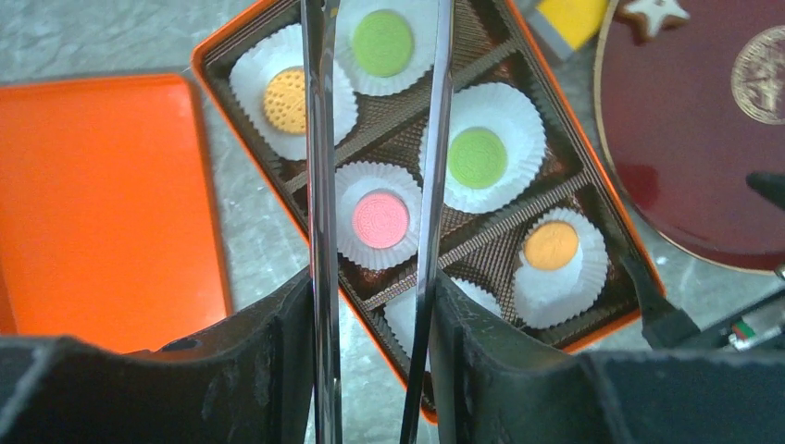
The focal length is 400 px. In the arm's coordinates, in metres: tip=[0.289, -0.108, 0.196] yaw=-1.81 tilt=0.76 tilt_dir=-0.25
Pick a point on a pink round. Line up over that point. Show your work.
Pink round: at (380, 217)
Going straight down, the gripper lands at: (384, 219)
Gap right in the picture ≈ -0.003 m
Gap up in the picture ≈ 0.001 m
Picture right, in the arm's axes = (cos(yaw), sin(yaw)) = (cos(-1.81), sin(-1.81)) = (-0.237, -0.972)
Picture up, in the arm's axes = (-sin(yaw), cos(yaw)) = (0.972, -0.237)
Move = gap right × picture right + gap up × picture up = -0.003 × (-0.237, -0.972) + 0.001 × (0.972, -0.237) = (0.002, 0.003) m
Goal = tip + move = (0.289, -0.108) + (0.002, 0.003) = (0.291, -0.105) m
Distance to move = √(0.002² + 0.003²) = 0.004 m
Lined up before the move (within 0.02 m)? 0.004 < 0.02, so yes
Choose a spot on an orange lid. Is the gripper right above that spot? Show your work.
Orange lid: at (113, 277)
Going straight down, the gripper lands at: (384, 219)
Gap right in the picture ≈ -0.238 m
Gap up in the picture ≈ -0.056 m
Picture right, in the arm's axes = (cos(yaw), sin(yaw)) = (cos(-1.81), sin(-1.81)) = (-0.237, -0.972)
Picture up, in the arm's axes = (-sin(yaw), cos(yaw)) = (0.972, -0.237)
Move = gap right × picture right + gap up × picture up = -0.238 × (-0.237, -0.972) + (-0.056) × (0.972, -0.237) = (0.002, 0.245) m
Goal = tip + move = (0.289, -0.108) + (0.002, 0.245) = (0.291, 0.137) m
Distance to move = √(0.002² + 0.245²) = 0.245 m
Lined up (within 0.02 m)? 0.245 ≥ 0.02, so no
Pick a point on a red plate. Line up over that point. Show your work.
Red plate: at (691, 133)
Going straight down, the gripper lands at: (384, 219)
Gap right in the picture ≈ 0.242 m
Gap up in the picture ≈ 0.069 m
Picture right, in the arm's axes = (cos(yaw), sin(yaw)) = (cos(-1.81), sin(-1.81)) = (-0.237, -0.972)
Picture up, in the arm's axes = (-sin(yaw), cos(yaw)) = (0.972, -0.237)
Move = gap right × picture right + gap up × picture up = 0.242 × (-0.237, -0.972) + 0.069 × (0.972, -0.237) = (0.010, -0.252) m
Goal = tip + move = (0.289, -0.108) + (0.010, -0.252) = (0.299, -0.360) m
Distance to move = √(0.010² + (-0.252)²) = 0.252 m
Lined up before the move (within 0.02 m)? 0.252 ≥ 0.02, so no
